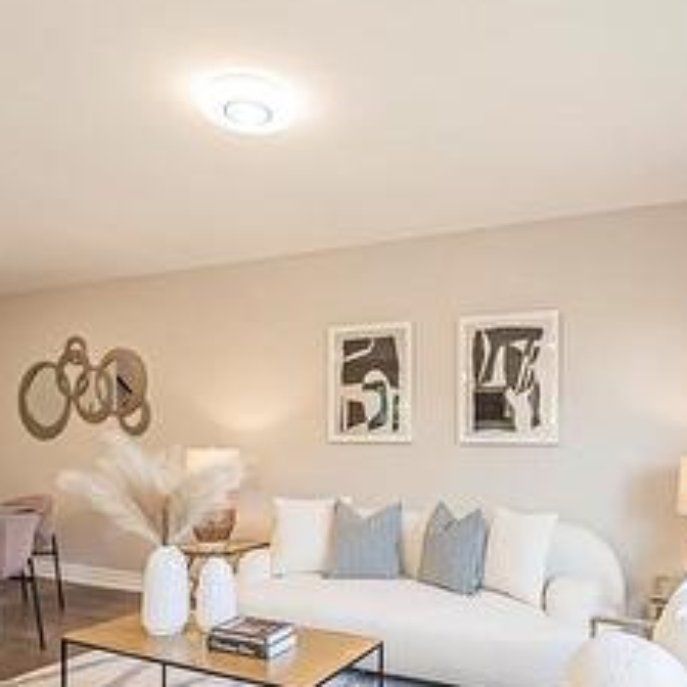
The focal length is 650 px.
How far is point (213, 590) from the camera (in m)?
2.543
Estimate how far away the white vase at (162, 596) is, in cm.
249.8
